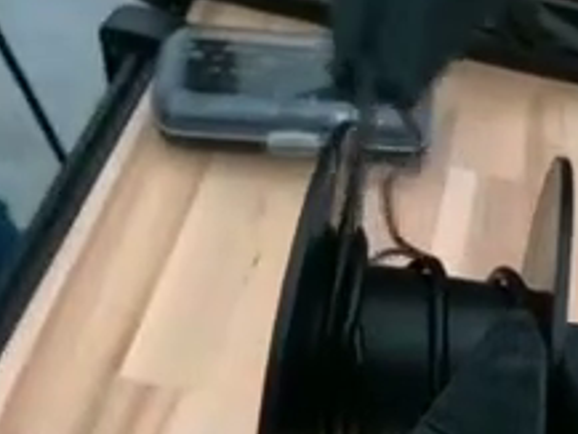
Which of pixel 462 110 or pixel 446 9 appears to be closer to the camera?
pixel 446 9

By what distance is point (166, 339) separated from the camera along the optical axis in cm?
43.6

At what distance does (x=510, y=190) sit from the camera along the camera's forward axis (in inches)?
19.54

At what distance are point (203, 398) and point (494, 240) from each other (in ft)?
0.58

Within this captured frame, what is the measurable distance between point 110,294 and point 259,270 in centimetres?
7.3

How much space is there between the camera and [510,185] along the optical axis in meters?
0.50

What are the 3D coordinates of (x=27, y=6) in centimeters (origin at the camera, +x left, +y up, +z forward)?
(46.7, 38.9, 171.1)

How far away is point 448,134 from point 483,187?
0.04m

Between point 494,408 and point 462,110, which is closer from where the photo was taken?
point 494,408

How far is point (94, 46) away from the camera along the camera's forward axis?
164.6 centimetres

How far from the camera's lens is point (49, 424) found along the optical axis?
410mm

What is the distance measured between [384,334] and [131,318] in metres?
0.33

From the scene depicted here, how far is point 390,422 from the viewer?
11.9cm

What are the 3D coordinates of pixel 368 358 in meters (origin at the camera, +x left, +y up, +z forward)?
(-0.011, -0.020, 0.120)

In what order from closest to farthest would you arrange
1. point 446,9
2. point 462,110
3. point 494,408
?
point 494,408
point 446,9
point 462,110

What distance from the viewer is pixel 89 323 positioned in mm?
440

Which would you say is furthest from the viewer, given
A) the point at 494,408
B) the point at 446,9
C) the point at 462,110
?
the point at 462,110

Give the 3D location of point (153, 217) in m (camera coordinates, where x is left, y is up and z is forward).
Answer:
(0.068, 0.000, 0.479)

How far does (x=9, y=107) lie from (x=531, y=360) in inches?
61.72

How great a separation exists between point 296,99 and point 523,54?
0.16 m

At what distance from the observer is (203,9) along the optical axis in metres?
0.58

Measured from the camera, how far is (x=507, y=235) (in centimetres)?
47.6
